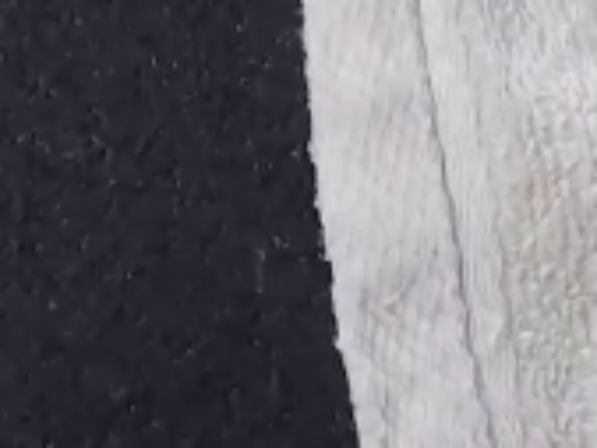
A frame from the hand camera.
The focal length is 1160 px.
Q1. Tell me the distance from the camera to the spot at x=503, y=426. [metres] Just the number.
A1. 0.119

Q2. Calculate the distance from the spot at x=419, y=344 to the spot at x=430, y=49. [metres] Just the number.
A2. 0.034

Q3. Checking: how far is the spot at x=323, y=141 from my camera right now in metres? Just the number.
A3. 0.124

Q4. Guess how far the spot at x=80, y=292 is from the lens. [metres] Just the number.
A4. 0.117

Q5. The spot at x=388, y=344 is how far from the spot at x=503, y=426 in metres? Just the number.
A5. 0.015

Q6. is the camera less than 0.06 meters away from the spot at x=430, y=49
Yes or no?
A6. No

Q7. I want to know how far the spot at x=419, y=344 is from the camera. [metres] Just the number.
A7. 0.120

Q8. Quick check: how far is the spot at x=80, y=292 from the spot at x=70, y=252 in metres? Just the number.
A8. 0.004

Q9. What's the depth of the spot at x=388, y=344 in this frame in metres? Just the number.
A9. 0.120

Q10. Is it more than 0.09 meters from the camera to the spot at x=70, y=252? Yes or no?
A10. Yes

